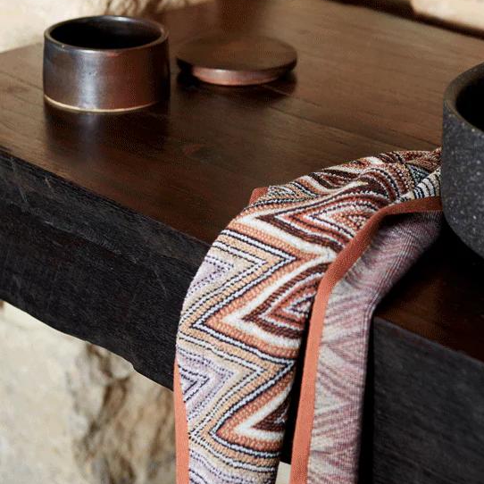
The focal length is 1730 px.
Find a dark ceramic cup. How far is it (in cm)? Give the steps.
Position in the image: (105, 64)
Endpoints: (43, 67), (168, 61)
Apparent size = sqrt((168 - 43)^2 + (67 - 61)^2) = 125 px
Actual size ≈ 11.1 cm
Depth = focal length * actual size / apparent size = 1730 * 11.1 / 125 = 153.6 cm
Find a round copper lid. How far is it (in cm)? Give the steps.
Position in the image: (237, 59)
Endpoints: (176, 57), (296, 60)
Apparent size = sqrt((296 - 176)^2 + (60 - 57)^2) = 120 px
Actual size ≈ 11.4 cm
Depth = focal length * actual size / apparent size = 1730 * 11.4 / 120 = 164.3 cm
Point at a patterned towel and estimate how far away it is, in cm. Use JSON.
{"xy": [269, 327], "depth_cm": 127.1}
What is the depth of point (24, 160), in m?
1.44
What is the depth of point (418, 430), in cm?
126.7
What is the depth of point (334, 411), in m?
1.27
